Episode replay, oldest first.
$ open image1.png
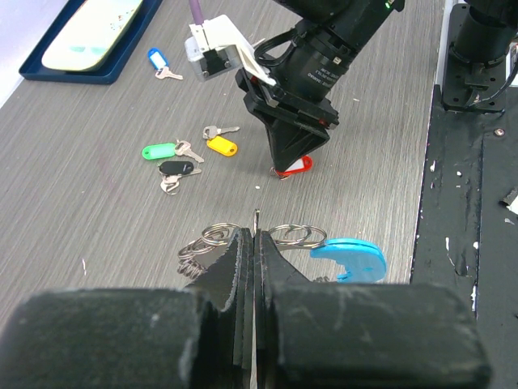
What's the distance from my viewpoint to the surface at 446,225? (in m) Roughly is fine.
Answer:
0.34 m
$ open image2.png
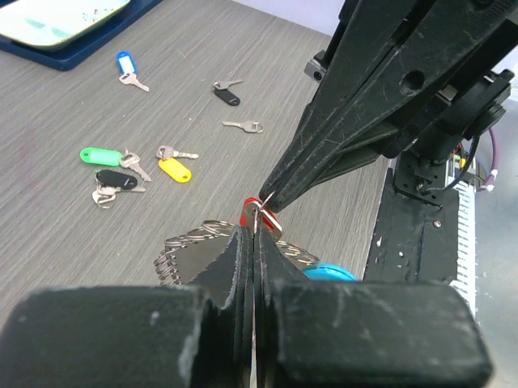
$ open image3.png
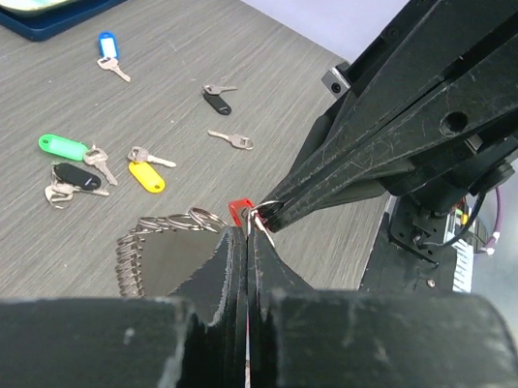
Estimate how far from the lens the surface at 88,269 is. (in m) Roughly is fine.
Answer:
0.33 m
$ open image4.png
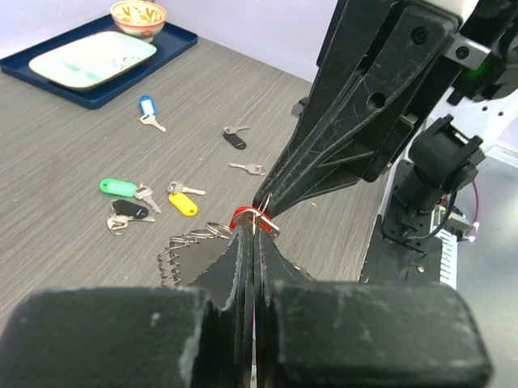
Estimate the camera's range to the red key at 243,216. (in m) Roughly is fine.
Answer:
0.17 m
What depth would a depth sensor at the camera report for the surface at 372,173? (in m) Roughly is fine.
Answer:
0.21 m
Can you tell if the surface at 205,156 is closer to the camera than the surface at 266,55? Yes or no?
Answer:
yes
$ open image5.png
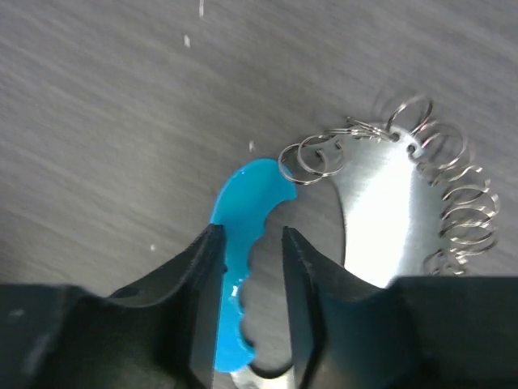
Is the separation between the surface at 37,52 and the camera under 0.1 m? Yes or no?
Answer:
no
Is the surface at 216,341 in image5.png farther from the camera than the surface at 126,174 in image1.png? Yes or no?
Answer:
no
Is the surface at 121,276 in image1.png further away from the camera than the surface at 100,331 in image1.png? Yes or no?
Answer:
yes
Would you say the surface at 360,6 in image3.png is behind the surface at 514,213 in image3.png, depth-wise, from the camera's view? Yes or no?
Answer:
yes
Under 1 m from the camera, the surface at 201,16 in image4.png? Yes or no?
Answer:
yes
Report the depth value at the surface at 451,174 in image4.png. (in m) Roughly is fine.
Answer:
0.42 m
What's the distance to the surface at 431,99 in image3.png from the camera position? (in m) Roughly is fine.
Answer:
0.14 m
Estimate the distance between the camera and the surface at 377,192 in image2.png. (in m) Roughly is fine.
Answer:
0.43 m
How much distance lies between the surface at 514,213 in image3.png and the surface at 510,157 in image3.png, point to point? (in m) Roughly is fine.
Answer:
0.22 m
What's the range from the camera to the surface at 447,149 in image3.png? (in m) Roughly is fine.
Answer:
0.17 m
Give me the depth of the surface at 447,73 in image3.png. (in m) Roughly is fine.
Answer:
0.14 m
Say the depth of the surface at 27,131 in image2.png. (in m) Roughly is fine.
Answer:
0.40 m
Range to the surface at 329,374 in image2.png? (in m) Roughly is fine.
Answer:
0.03 m
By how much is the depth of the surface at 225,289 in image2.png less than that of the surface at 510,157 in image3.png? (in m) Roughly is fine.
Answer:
0.33 m
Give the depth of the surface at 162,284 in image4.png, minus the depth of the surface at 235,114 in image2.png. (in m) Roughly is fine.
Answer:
-0.12 m
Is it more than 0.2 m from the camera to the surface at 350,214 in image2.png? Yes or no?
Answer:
yes
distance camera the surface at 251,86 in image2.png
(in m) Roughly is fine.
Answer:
0.52 m
